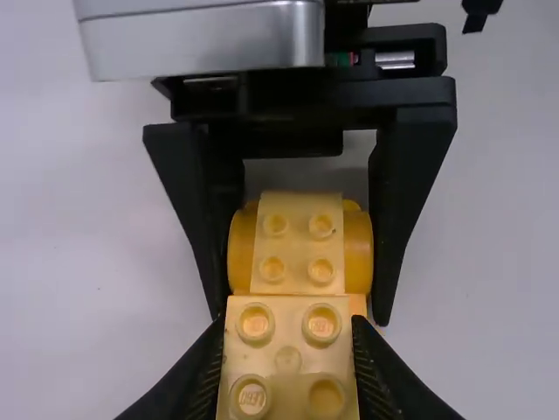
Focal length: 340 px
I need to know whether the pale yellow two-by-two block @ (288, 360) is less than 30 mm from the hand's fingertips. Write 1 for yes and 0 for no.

1

